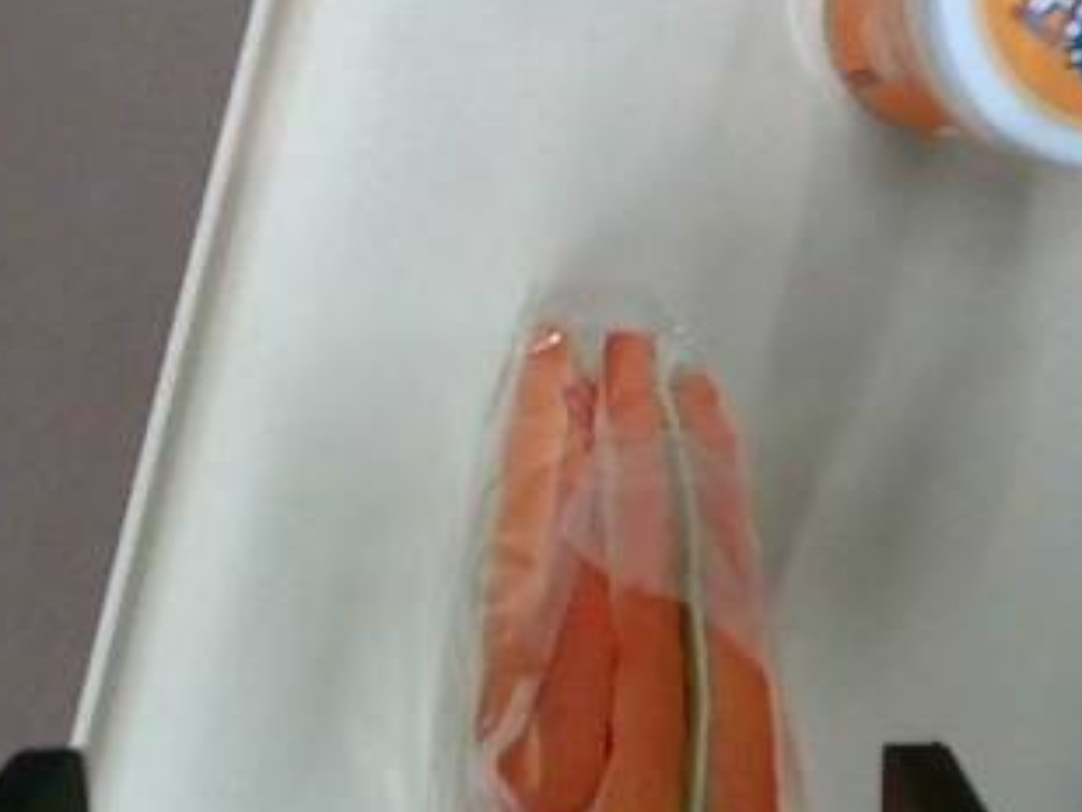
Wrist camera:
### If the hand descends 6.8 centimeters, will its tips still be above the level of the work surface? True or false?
True.

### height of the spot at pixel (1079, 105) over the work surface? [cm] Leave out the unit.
8.5

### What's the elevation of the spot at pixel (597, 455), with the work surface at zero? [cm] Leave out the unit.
5.5

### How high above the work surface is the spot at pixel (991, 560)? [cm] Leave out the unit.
0.0

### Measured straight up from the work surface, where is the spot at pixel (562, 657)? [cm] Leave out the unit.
9.2

